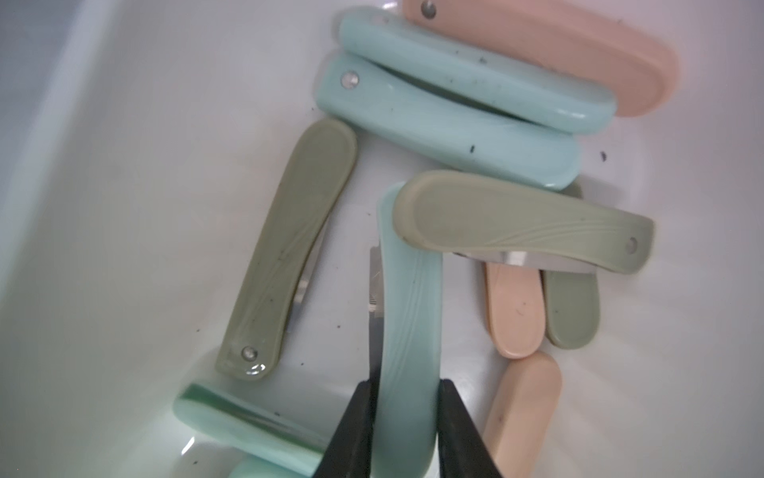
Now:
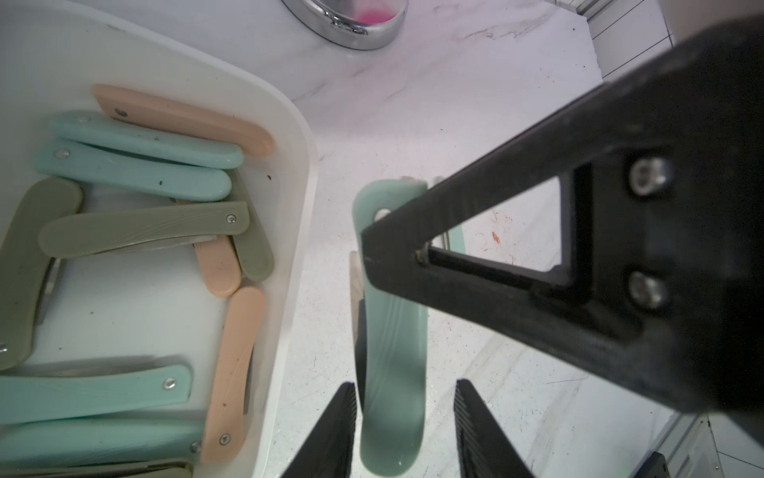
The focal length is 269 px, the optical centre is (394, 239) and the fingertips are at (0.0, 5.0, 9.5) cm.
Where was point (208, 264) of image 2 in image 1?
[504, 301]
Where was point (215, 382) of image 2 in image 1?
out of view
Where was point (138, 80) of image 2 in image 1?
out of view
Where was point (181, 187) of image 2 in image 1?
[504, 162]
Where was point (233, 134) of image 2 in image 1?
[612, 62]
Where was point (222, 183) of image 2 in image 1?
[571, 163]
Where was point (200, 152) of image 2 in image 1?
[554, 95]
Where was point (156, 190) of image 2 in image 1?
[460, 161]
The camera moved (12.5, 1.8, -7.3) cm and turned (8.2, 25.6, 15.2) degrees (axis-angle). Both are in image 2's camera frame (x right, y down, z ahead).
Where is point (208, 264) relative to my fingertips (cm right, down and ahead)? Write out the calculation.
Match in image 1: (504, 301)
Lens distortion: small
Without the rotation = (504, 301) rotated by (-8.2, -25.6, -15.2) degrees = (397, 321)
Disparity in x = 397 - 208 = 189 px
Pixels from centre = 397 - 394 = 3 px
Depth = (focal length * move right - pixels from centre * move ahead) / disparity = (269 * 12.5 - 3 * (-7.3)) / 189 = (3362.5 - (-21.9)) / 189 = 3384.4 / 189 = 17.9 cm
Right of the camera = (x - centre x) * depth / focal length = (208 - 394) * 17.9 / 269 = -12.4 cm
Down from the camera = (y - centre y) * depth / focal length = (264 - 239) * 17.9 / 269 = 1.7 cm
Offset = (right, down, depth) - fingertips = (-12.4, 1.7, 17.9) - (0.0, 5.0, 9.5) = (-12.4, -3.3, 8.4) cm
Would closing now pinch that exact spot? no
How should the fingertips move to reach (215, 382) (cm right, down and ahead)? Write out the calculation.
Match in image 1: out of view, so can't triangulate
Depth by eye ≈ 16.7 cm
Right of the camera ≈ -11.2 cm
Down from the camera ≈ 8.3 cm
Offset = (right, down, depth) - fingertips = (-11.2, 8.3, 16.7) - (0.0, 5.0, 9.5) = (-11.2, 3.3, 7.2) cm
Would closing now pinch that exact spot? no
